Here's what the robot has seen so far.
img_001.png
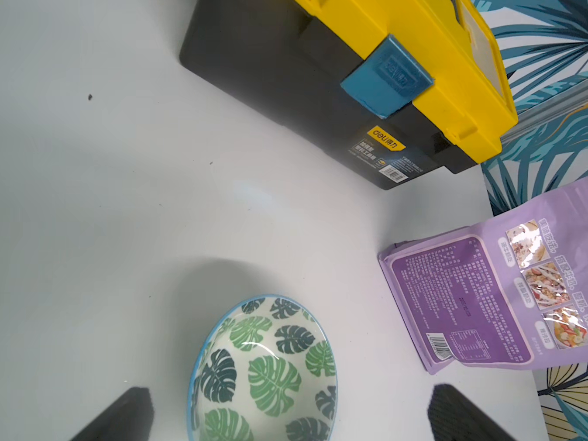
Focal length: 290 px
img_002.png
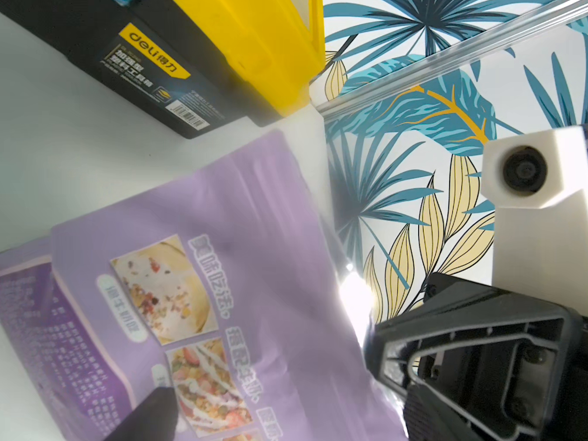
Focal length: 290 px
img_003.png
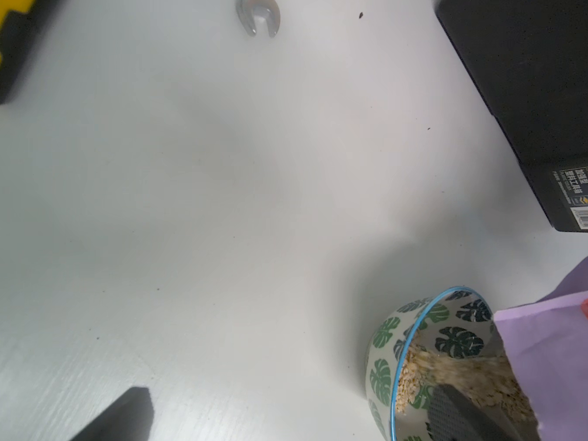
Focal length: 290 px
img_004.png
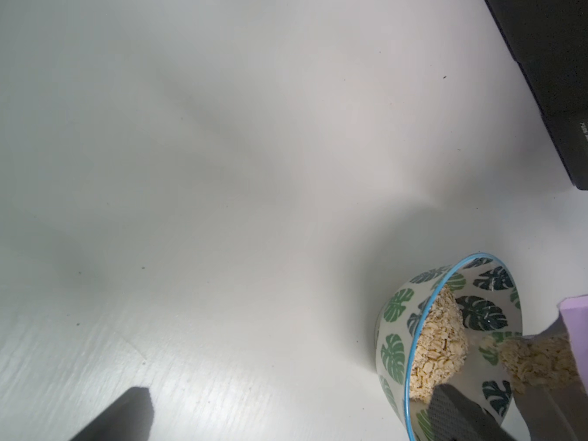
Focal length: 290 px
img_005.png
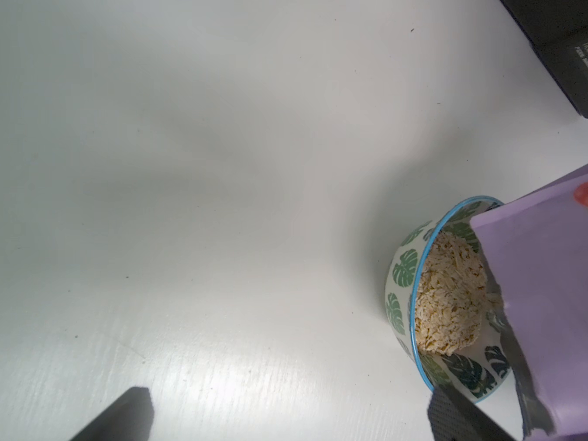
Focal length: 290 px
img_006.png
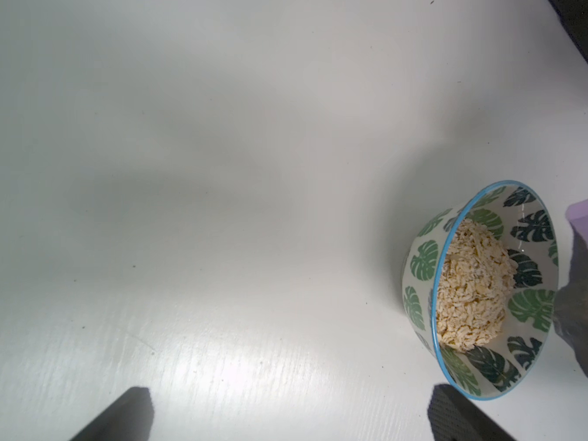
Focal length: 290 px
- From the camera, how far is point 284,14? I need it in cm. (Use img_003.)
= 19.5
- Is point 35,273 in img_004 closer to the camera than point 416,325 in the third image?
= Yes.
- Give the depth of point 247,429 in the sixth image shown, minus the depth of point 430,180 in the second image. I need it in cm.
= -49.3
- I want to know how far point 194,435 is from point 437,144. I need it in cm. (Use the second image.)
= 69.1
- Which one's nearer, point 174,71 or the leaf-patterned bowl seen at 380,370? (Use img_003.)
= point 174,71
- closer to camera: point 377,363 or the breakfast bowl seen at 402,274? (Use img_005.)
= breakfast bowl seen at 402,274
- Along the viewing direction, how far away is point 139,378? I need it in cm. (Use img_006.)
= 14.0
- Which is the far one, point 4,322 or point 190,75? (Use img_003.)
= point 190,75
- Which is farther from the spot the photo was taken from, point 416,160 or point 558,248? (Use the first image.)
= point 416,160
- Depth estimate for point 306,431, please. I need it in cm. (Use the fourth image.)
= 18.1
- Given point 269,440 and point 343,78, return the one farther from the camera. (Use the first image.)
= point 343,78
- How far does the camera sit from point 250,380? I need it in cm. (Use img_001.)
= 23.7
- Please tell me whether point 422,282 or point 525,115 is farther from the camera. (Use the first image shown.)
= point 525,115
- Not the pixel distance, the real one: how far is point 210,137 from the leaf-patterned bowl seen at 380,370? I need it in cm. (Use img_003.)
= 16.8
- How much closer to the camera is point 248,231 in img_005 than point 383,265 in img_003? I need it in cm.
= 6.3
